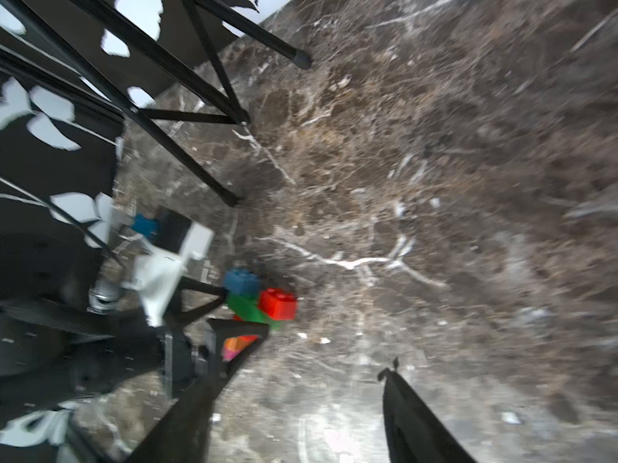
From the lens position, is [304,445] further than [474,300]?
Yes

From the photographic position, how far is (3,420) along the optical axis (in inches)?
5.99

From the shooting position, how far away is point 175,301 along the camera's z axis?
239mm

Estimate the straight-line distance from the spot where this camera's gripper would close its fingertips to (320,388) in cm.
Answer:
19.8

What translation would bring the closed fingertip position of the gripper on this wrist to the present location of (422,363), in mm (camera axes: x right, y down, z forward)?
(100, 51, 129)

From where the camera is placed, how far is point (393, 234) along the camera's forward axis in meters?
0.256

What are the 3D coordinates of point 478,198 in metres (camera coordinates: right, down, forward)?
(0.140, -0.025, 0.225)

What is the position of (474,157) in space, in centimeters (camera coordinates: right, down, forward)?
(14.0, -5.9, 23.2)

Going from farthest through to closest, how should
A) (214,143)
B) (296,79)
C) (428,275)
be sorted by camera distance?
(214,143), (296,79), (428,275)

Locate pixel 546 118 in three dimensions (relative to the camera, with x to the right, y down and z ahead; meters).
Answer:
(0.181, -0.080, 0.212)

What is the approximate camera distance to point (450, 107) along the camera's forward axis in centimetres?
25.0

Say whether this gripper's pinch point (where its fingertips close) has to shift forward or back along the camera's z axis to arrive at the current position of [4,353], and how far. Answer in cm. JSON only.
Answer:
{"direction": "forward", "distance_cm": 4.2}

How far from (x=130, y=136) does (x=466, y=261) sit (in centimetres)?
78.8

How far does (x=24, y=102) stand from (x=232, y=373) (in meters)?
0.775

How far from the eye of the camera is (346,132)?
30.5 cm

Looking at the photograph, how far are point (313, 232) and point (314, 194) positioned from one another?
0.141 ft

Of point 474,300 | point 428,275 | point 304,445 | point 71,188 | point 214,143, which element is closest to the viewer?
point 474,300

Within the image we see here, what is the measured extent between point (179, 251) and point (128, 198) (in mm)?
508

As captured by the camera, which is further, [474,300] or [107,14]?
[107,14]

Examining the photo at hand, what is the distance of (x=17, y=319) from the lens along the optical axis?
5.21 inches

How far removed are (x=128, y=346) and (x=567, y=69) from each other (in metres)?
0.397

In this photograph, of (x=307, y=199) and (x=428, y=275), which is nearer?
(x=428, y=275)

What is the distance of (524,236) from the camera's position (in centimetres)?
20.5

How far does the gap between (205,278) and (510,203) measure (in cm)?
37.5

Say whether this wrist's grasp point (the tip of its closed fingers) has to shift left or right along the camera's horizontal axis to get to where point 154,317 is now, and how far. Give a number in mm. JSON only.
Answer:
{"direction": "left", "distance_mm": 129}

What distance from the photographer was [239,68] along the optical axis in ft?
1.466

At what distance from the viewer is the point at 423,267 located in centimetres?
23.6
